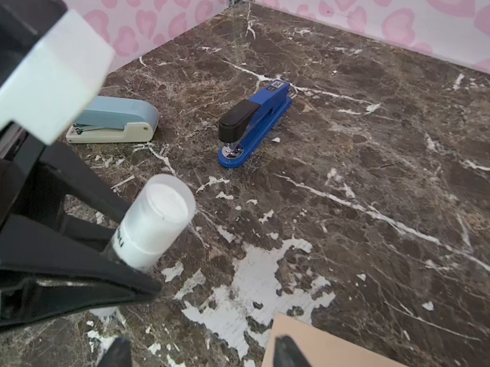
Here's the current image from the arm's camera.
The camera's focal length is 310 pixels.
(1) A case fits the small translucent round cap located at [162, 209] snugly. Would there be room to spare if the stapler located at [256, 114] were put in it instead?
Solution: no
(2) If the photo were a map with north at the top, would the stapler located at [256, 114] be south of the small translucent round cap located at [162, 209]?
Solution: no
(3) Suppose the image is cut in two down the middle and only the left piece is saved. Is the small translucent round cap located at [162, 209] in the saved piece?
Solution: yes
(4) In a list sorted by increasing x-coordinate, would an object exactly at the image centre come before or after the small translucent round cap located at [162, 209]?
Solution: after
